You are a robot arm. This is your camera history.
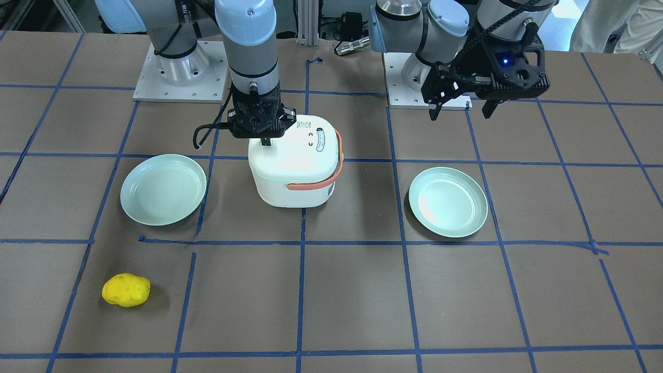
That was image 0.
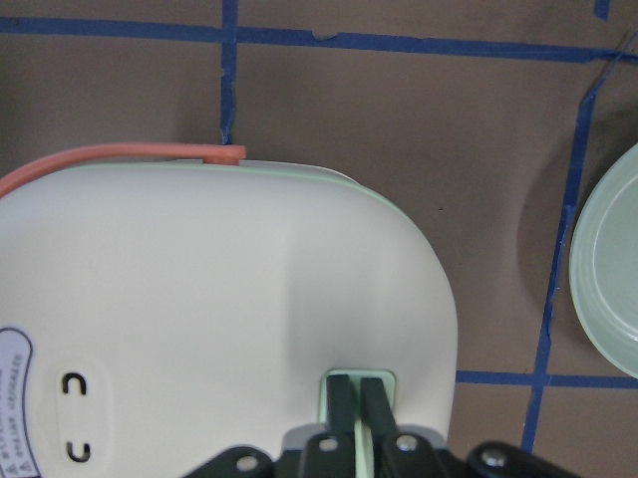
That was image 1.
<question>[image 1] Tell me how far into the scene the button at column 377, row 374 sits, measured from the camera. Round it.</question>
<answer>15 centimeters</answer>
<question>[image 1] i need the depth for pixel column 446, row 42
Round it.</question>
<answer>30 centimeters</answer>
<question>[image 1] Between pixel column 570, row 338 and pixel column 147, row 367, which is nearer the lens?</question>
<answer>pixel column 147, row 367</answer>
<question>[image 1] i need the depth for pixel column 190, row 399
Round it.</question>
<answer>15 centimeters</answer>
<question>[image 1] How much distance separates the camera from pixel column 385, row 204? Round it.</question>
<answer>17 centimeters</answer>
